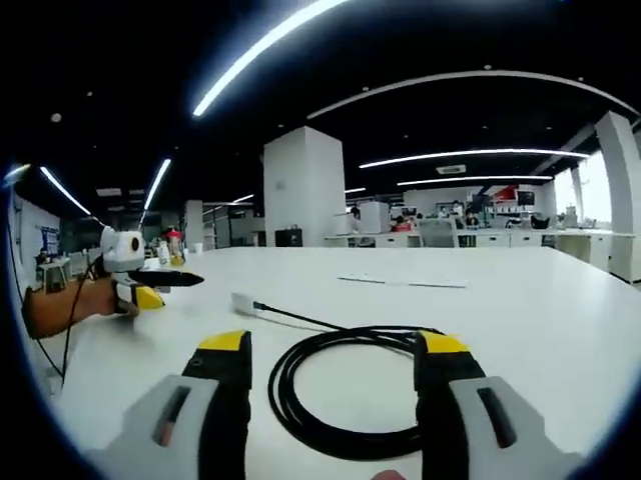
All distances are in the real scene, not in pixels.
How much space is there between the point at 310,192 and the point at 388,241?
144.2 cm

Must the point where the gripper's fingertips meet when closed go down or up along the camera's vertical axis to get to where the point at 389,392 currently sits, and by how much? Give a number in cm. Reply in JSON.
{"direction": "down", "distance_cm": 6.0}

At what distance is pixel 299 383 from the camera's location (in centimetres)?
15.0

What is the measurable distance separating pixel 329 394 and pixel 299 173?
330.1 cm

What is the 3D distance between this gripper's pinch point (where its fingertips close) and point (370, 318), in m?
0.161

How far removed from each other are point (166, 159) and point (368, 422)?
513.4 centimetres

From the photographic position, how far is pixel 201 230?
19.885 feet

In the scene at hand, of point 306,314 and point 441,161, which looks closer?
point 306,314

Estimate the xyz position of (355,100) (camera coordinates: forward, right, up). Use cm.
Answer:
(258.2, 33.2, 210.4)

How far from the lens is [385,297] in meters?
0.350

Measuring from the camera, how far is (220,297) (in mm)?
395

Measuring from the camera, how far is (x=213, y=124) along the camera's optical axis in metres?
2.666

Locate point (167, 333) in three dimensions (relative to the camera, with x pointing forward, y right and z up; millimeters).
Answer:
(211, -233, -128)

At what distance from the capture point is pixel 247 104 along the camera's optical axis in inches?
94.58

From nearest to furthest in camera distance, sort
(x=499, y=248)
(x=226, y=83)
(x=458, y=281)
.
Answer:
(x=458, y=281)
(x=499, y=248)
(x=226, y=83)

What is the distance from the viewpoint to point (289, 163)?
3.261m

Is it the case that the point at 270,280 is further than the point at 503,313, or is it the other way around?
the point at 270,280

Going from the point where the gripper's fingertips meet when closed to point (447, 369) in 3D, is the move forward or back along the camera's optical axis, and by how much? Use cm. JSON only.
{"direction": "back", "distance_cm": 6.5}

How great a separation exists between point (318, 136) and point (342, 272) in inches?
132.90

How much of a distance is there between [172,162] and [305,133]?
3.145 m

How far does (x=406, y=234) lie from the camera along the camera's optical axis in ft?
7.648

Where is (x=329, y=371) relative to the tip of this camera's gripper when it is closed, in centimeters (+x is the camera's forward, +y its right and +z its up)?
(3.9, -1.4, -6.1)

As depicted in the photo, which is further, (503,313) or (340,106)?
(340,106)

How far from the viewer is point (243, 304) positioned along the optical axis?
29.9 cm

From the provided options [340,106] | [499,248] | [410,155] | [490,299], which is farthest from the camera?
[410,155]

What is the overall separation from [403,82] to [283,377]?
3046mm

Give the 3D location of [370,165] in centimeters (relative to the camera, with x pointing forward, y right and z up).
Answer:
(491.1, 92.6, 192.0)
